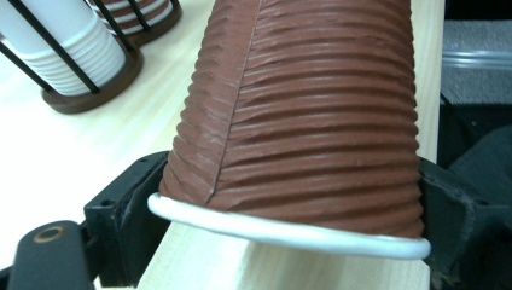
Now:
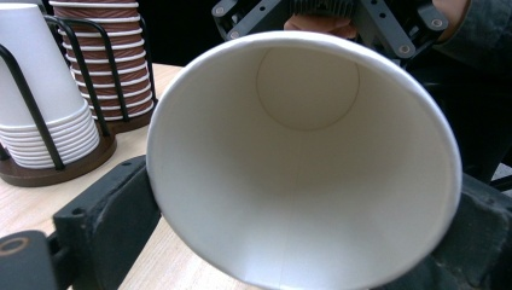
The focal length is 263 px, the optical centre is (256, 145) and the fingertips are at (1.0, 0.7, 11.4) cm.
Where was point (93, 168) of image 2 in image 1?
[125, 86]
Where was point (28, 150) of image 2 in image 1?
[61, 78]
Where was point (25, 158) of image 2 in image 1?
[63, 86]
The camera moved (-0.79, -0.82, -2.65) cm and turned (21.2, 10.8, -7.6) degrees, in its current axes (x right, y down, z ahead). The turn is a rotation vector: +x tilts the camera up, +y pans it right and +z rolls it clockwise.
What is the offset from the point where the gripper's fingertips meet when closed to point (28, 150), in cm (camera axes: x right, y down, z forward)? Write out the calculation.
In image 1: (61, 78)
Lens distortion: small
Corrected for the turn = (61, 78) rotated by (-21.2, -10.8, 7.6) degrees = (-11, 142)
Shift in x = -11 - 28 = -39 px
Pixels from centre = -11 - 256 = -267 px
Depth = (focal length * move right - pixels from centre * move ahead) / shift = (263 * (-0.79) - (-267) * (-2.65)) / (-39) = (-207.77 - 707.55) / (-39) = -915.32 / (-39) = 23.5 cm
Right of the camera ≈ -20.6 cm
Down from the camera ≈ 0.5 cm
From the fingertips = (right, down, depth) - fingertips = (-20.6, 0.5, 23.5) - (1.0, 0.7, 11.4) = (-21.6, -0.2, 12.1) cm
Between the fingers? no
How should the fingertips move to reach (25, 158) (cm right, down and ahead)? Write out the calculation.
In image 1: (63, 86)
Lens distortion: small
Corrected for the turn = (63, 86) rotated by (-21.2, -10.8, 7.6) degrees = (-12, 151)
Shift in x = -12 - 25 = -37 px
Pixels from centre = -12 - 256 = -268 px
Depth = (focal length * move right - pixels from centre * move ahead) / shift = (263 * (-0.79) - (-268) * (-2.65)) / (-37) = (-207.77 - 710.2) / (-37) = -917.97 / (-37) = 24.8 cm
Right of the camera ≈ -22.0 cm
Down from the camera ≈ 1.3 cm
From the fingertips = (right, down, depth) - fingertips = (-22.0, 1.3, 24.8) - (1.0, 0.7, 11.4) = (-23.0, 0.6, 13.4) cm
Between the fingers? no
